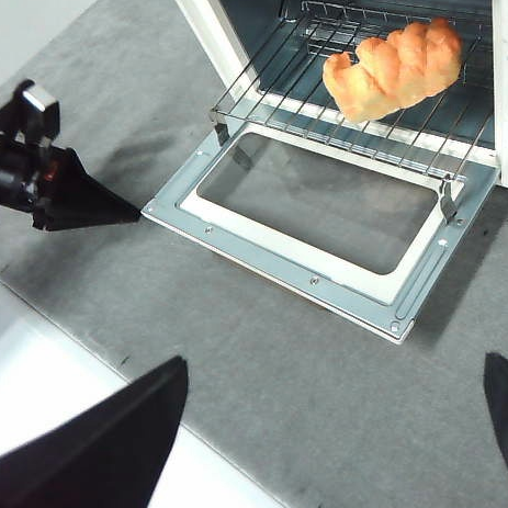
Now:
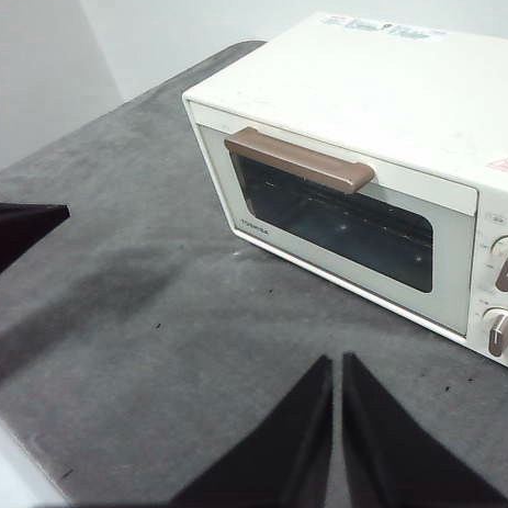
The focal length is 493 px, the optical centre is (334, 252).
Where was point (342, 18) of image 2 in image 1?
out of view
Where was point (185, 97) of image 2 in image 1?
out of view
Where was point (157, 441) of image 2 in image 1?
[202, 321]
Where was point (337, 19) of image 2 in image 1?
out of view
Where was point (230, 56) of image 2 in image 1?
out of view
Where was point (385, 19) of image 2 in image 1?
out of view
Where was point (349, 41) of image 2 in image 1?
out of view
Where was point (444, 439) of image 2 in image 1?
[485, 282]
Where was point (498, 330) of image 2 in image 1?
out of view
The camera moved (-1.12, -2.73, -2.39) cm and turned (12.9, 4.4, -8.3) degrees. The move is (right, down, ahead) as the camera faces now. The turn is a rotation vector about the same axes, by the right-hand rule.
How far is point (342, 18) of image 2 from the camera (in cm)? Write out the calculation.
In image 1: out of view, so can't triangulate
Depth by eye ≈ 54.0 cm
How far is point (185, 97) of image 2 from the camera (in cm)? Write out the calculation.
In image 1: out of view, so can't triangulate
Depth by eye ≈ 45.8 cm
